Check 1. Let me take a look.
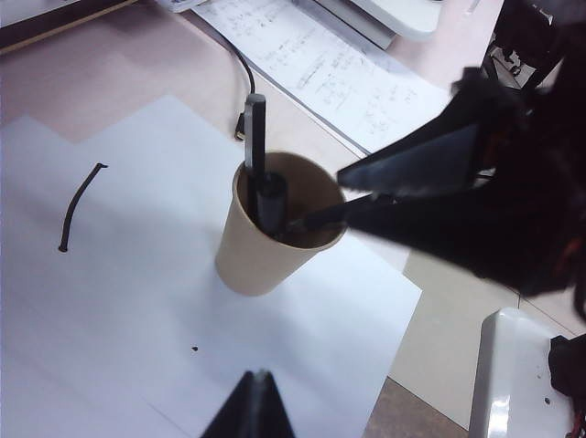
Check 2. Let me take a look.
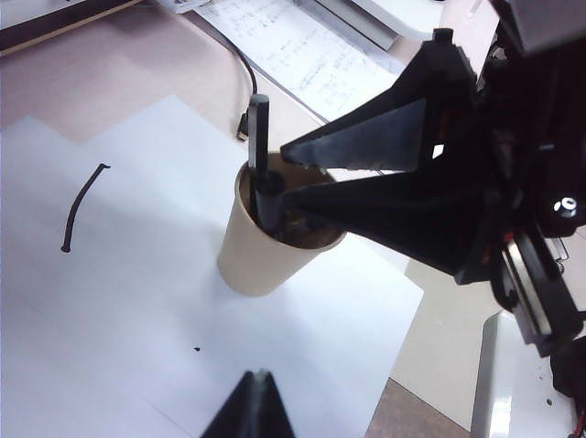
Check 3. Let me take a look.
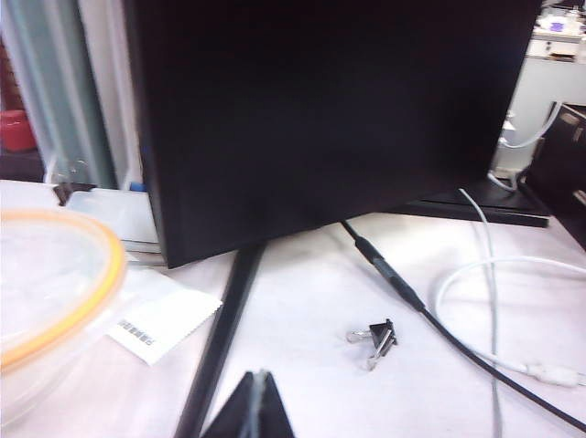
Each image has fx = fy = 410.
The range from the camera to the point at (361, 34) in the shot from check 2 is 23.4 inches.
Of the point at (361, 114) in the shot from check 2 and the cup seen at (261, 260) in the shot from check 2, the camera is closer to the point at (361, 114) in the shot from check 2.
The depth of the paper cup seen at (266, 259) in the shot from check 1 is 9.8 inches.
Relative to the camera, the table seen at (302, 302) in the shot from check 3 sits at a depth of 13.7 inches.
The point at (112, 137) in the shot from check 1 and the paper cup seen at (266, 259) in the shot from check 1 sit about 7.1 inches from each other.
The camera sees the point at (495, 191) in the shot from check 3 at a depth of 22.3 inches.
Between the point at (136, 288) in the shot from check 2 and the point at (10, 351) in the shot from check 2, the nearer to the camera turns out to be the point at (10, 351) in the shot from check 2.
